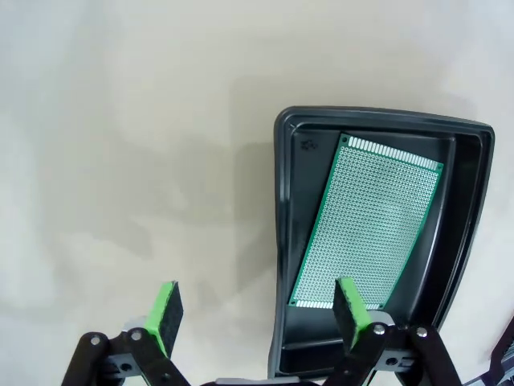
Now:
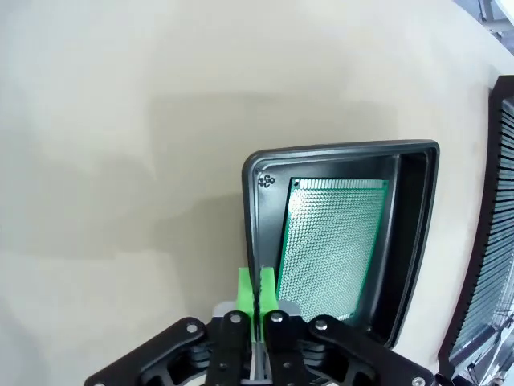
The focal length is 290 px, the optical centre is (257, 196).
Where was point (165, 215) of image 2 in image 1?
[160, 178]
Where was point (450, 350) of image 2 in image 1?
[504, 351]
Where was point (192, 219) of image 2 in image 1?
[190, 182]
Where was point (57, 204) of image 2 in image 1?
[60, 170]
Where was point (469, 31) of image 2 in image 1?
out of view
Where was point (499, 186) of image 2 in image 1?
out of view
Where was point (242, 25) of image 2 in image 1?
out of view
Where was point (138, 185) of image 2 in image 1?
[130, 147]
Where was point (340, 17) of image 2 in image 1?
out of view
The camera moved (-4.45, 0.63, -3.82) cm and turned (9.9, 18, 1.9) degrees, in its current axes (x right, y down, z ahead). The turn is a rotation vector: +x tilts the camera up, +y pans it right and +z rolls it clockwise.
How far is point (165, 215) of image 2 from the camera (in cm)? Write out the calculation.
Same point in image 1: (160, 178)
Lens distortion: small
With the camera's turn undone = (160, 178) rotated by (-9.9, -18, -1.9) degrees = (42, 236)
Parallax in x = 42 - 165 = -123 px
Pixels from centre = 42 - 257 = -215 px
Depth = (focal length * move right - pixels from centre * move ahead) / parallax = (290 * (-4.45) - (-215) * (-3.82)) / (-123) = (-1290.5 - 821.3) / (-123) = -2111.8 / (-123) = 17.2 cm
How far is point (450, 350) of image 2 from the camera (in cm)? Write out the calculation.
Same point in image 1: (504, 351)
Lens distortion: too large to triangulate
Depth ~ 35.2 cm
